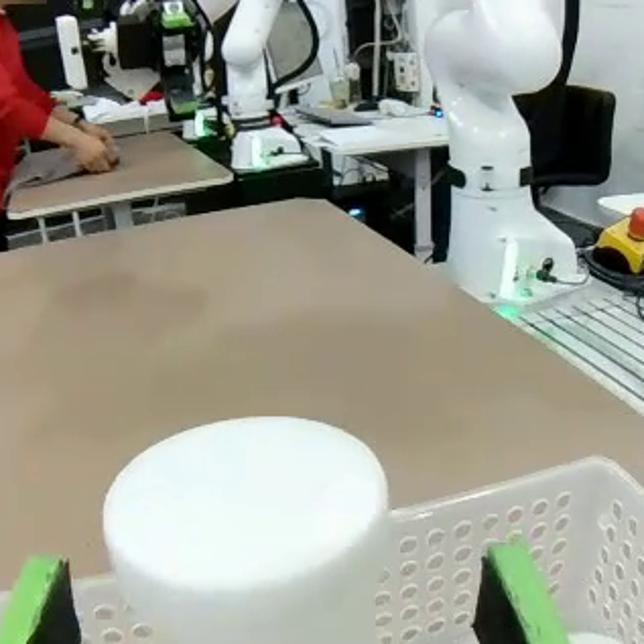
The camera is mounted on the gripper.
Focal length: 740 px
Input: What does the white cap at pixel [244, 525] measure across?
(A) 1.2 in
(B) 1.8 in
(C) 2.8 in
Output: B
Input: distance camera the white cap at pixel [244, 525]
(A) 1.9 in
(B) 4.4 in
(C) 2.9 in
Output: B
